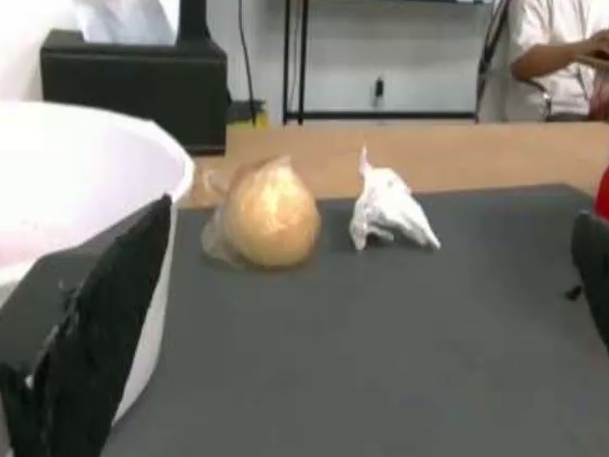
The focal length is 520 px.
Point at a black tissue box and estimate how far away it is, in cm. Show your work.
Pixel: (168, 85)
Edge pixels: (42, 86), (227, 98)
Apparent size = √((227 - 42)² + (98 - 86)²) = 185 px
Real size ≈ 19.9 cm
Distance from the camera = focal length · real size / apparent size = 520 · 19.9 / 185 = 55.9 cm
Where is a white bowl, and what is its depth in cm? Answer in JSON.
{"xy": [17, 180], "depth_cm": 37.4}
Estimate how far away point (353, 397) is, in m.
0.32
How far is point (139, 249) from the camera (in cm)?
11.3
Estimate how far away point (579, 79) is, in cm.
189.0
